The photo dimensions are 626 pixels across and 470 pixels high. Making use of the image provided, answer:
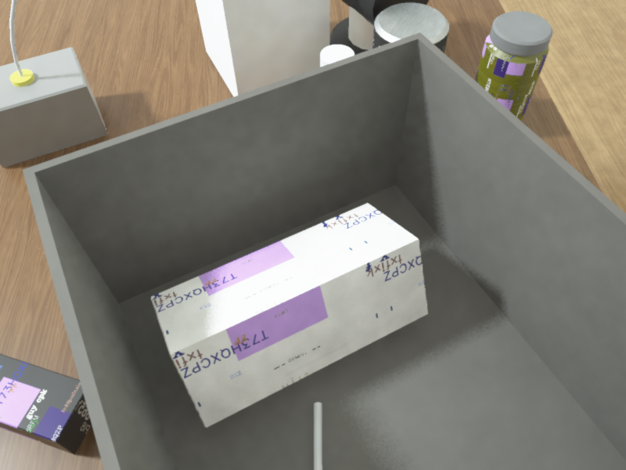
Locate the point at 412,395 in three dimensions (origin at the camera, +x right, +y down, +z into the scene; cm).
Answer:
(7.7, 12.5, 41.2)

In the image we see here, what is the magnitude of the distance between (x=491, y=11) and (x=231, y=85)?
1.247 feet

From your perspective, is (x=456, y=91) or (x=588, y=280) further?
(x=456, y=91)

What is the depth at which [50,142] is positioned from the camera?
22.51 inches

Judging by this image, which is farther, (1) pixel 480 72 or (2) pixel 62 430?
(1) pixel 480 72

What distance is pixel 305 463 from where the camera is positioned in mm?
385

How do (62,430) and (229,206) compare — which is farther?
(229,206)

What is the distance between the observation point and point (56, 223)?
332 millimetres

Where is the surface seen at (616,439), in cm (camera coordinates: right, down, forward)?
(21.8, 14.7, 38.2)

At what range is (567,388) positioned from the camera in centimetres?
41.1

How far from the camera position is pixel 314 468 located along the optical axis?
378 mm

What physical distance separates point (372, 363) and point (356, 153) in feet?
0.595

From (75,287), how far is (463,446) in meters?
0.289

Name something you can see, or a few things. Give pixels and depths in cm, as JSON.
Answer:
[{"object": "box", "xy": [290, 309], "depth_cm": 36.1}, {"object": "jar", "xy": [514, 59], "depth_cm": 50.1}]

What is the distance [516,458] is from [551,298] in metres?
0.118

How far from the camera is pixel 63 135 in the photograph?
0.572 m

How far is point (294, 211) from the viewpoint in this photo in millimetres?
493

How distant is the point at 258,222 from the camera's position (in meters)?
0.478
